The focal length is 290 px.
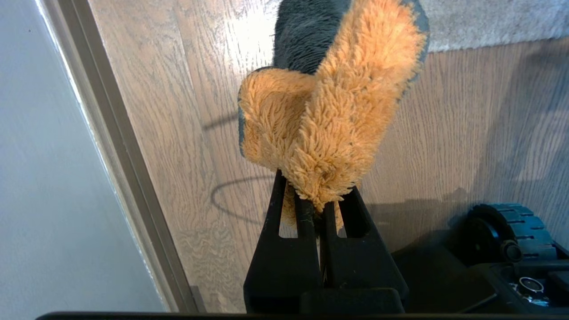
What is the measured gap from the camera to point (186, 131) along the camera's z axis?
0.51m

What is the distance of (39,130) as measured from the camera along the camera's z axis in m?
0.35

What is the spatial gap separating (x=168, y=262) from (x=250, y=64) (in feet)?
1.40

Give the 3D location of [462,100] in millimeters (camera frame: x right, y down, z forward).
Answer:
(292, -104, 477)

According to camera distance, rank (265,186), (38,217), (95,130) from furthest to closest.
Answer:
(265,186)
(95,130)
(38,217)

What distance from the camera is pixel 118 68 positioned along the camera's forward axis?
462 mm

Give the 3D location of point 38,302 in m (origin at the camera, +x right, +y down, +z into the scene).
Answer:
(-0.295, 0.167, 0.349)

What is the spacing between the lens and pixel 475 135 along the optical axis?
50.3 cm

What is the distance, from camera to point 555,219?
570 millimetres

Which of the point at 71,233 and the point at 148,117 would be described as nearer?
the point at 71,233

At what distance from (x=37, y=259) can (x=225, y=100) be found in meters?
0.33

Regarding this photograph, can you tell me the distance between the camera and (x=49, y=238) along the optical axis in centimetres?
36.4

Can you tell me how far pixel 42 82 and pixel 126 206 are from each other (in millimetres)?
219

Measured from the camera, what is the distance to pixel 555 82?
0.46 m

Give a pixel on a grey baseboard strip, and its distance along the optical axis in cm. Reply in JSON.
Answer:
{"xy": [120, 146], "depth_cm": 47.3}

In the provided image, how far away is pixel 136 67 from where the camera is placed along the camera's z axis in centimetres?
46.2

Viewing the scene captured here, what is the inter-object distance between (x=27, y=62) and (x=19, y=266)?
0.24m

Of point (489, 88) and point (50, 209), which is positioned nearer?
point (50, 209)

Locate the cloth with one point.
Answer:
(329,111)
